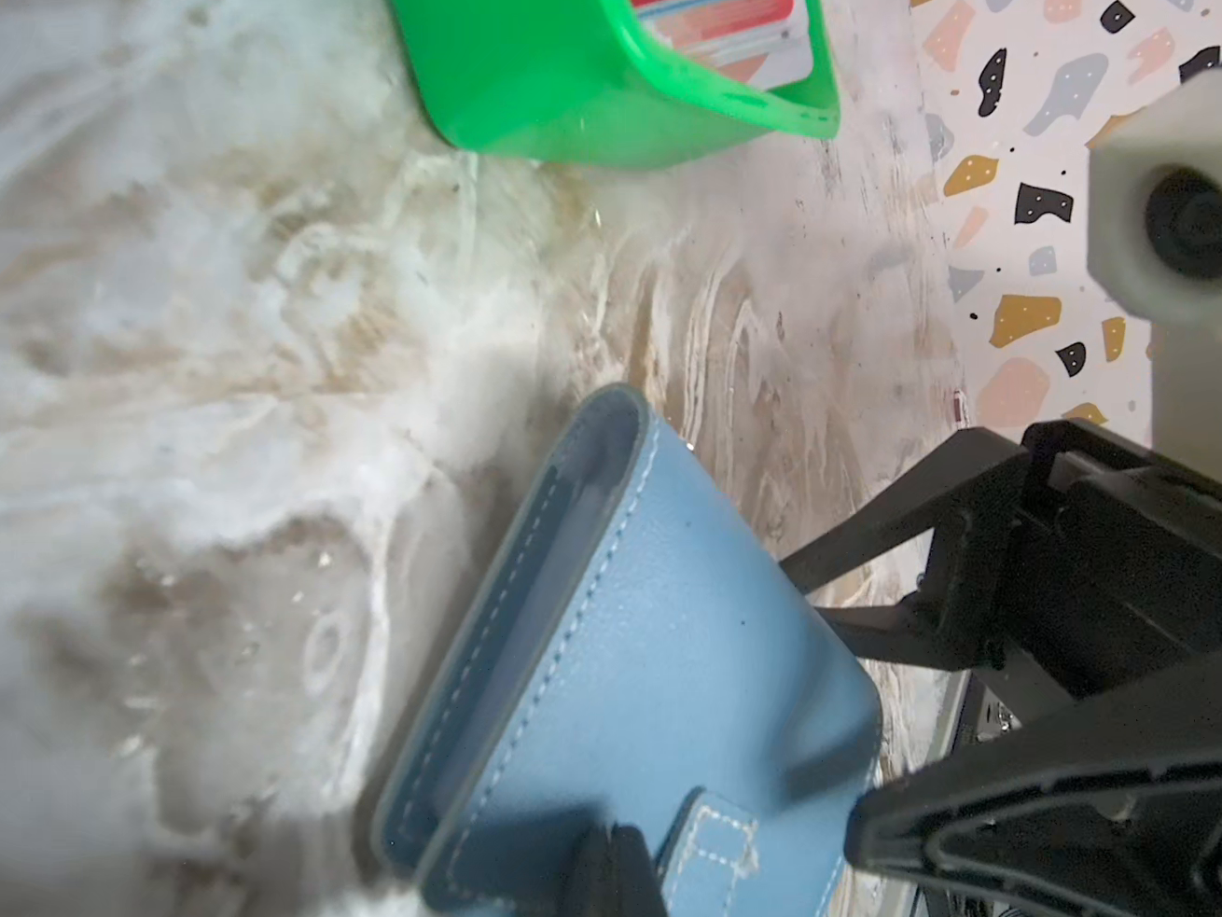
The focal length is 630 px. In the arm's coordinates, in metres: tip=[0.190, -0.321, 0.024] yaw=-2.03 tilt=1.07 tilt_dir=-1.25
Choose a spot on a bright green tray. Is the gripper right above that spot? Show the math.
Bright green tray: pixel (547, 77)
Where the gripper would land: (608, 862)
Error right in the picture ≈ -0.032 m
Error up in the picture ≈ 0.097 m
Picture right, in the arm's axes = (cos(yaw), sin(yaw)) = (cos(-2.03), sin(-2.03)) = (-0.443, -0.896)
Picture up, in the arm's axes = (-sin(yaw), cos(yaw)) = (0.896, -0.443)
Move = error right × picture right + error up × picture up = -0.032 × (-0.443, -0.896) + 0.097 × (0.896, -0.443) = (0.101, -0.014) m
Goal = tip + move = (0.190, -0.321) + (0.101, -0.014) = (0.291, -0.335) m
Distance to move = √(0.101² + (-0.014)²) = 0.102 m
Lined up (within 0.02 m)? 0.102 ≥ 0.02, so no
